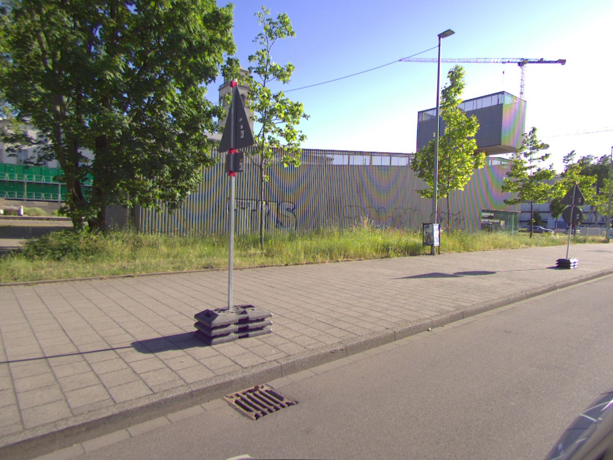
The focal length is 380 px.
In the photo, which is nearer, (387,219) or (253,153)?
(253,153)

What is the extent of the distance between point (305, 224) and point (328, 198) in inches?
92.0

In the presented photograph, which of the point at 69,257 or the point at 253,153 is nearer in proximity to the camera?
the point at 69,257

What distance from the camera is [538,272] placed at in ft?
38.3

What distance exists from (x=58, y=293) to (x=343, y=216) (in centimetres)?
1974

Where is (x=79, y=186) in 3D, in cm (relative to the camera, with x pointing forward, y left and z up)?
(1199, 741, 137)

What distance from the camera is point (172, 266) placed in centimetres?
904

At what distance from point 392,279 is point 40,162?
382 inches

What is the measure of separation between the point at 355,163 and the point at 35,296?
21180mm

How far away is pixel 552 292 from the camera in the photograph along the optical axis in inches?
367

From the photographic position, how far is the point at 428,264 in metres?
12.2

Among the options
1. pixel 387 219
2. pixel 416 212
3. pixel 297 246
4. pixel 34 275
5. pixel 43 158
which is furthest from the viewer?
pixel 416 212

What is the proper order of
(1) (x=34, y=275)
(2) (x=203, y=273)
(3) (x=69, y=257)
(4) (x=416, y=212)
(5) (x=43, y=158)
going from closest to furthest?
(1) (x=34, y=275) < (2) (x=203, y=273) < (3) (x=69, y=257) < (5) (x=43, y=158) < (4) (x=416, y=212)

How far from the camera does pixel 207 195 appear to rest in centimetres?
1885

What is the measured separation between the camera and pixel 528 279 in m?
10.3

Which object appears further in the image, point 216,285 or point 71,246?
point 71,246

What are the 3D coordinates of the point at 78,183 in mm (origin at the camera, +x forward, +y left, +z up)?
(12061, 7472, 1459)

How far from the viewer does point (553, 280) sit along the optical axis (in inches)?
405

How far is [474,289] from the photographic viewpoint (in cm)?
850

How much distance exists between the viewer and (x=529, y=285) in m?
9.33

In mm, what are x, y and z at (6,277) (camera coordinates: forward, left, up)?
(6915, 5685, -874)

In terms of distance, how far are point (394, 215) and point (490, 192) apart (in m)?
13.3

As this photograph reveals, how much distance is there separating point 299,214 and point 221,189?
5128 millimetres
